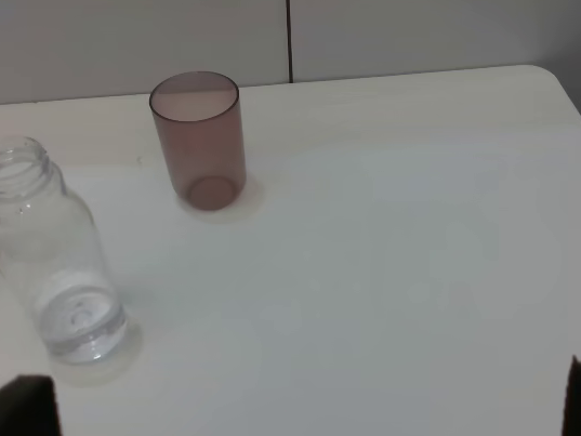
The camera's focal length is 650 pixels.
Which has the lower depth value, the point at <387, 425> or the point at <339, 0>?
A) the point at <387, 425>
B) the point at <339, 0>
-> A) the point at <387, 425>
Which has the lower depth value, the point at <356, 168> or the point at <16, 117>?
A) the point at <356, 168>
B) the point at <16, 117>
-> A) the point at <356, 168>
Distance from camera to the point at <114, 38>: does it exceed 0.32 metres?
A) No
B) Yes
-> B) Yes
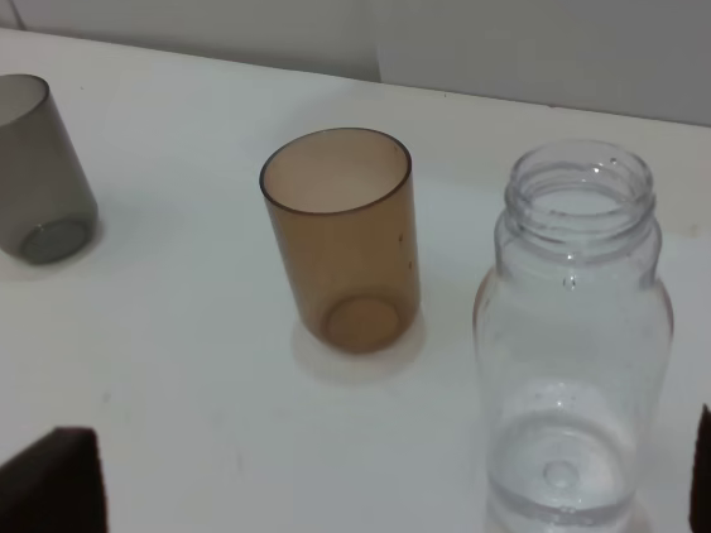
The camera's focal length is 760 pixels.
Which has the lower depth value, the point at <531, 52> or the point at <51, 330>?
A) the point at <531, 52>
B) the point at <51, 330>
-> B) the point at <51, 330>
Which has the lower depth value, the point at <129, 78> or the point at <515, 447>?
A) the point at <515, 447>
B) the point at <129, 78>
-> A) the point at <515, 447>
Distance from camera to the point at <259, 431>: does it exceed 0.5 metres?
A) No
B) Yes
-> A) No
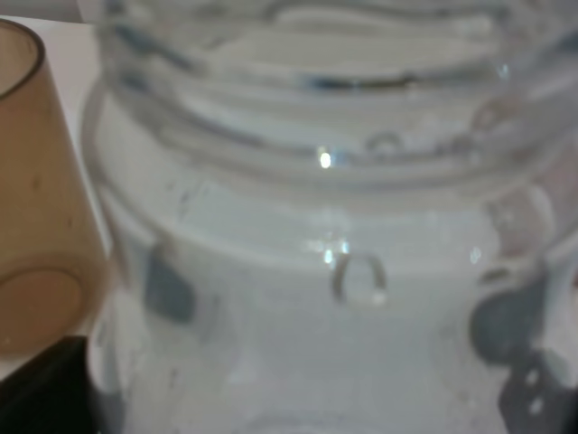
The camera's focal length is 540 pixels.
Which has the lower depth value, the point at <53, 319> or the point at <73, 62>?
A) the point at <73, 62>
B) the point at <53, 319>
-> B) the point at <53, 319>
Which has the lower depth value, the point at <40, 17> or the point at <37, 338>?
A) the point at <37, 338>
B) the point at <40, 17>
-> A) the point at <37, 338>
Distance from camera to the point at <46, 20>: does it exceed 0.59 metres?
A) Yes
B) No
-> B) No
